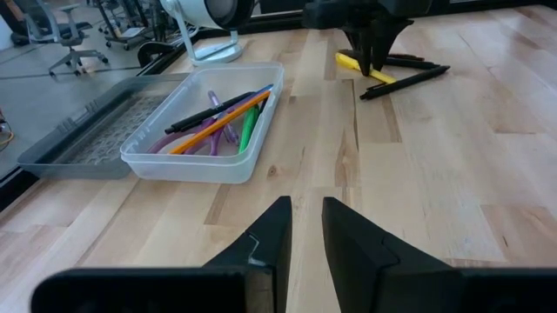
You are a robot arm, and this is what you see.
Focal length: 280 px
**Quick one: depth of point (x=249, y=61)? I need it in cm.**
51.9

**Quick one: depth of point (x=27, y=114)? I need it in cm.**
245.2

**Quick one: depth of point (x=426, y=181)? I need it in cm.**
24.2

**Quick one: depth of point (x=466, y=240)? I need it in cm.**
19.6

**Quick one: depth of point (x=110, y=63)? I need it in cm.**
316.7

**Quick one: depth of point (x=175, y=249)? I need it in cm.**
22.4

